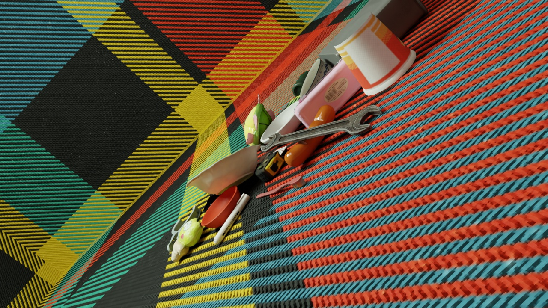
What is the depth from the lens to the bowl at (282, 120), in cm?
104.5
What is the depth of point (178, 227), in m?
1.094
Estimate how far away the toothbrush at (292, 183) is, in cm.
79.2
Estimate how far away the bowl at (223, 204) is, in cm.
92.8
